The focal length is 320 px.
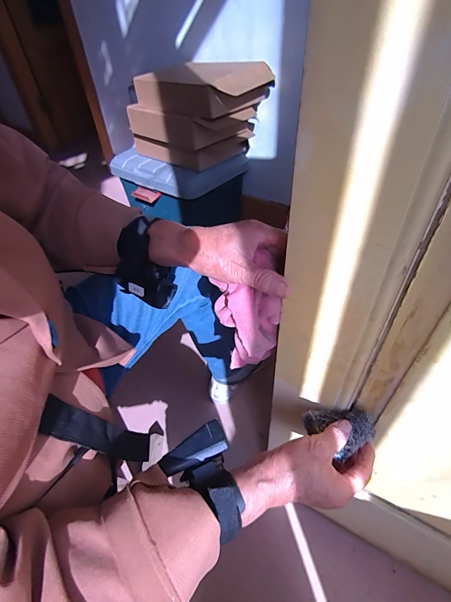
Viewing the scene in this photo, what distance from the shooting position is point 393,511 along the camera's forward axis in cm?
47.0

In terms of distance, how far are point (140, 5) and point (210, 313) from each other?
137.8 centimetres

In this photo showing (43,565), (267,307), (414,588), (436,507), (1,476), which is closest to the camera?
(1,476)

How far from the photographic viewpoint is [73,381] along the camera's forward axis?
0.31 metres

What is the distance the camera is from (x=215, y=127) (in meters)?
0.96

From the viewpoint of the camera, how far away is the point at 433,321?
0.24m

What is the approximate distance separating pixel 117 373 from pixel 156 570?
28.3 centimetres

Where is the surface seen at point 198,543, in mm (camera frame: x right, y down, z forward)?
(-20, 177, 230)

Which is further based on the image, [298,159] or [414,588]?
[414,588]

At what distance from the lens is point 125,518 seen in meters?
0.24

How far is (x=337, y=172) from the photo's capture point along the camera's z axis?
0.666 ft

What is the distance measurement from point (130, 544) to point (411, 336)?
0.27 m

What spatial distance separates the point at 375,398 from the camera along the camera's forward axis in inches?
13.40

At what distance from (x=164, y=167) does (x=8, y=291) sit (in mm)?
1124

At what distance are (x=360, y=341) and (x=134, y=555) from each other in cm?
24.3

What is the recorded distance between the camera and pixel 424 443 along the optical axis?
0.34m

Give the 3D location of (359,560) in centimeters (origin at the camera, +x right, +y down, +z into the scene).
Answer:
(24.6, 47.5, 57.9)

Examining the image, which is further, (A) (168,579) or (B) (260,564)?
(B) (260,564)

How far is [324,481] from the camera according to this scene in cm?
28.3

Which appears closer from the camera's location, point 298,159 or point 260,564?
point 298,159

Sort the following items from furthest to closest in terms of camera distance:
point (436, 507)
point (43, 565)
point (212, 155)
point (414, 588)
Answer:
point (212, 155)
point (414, 588)
point (436, 507)
point (43, 565)

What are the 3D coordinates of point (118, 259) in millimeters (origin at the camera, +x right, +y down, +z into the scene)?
(-113, -44, 332)

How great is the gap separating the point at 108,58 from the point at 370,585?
6.844ft
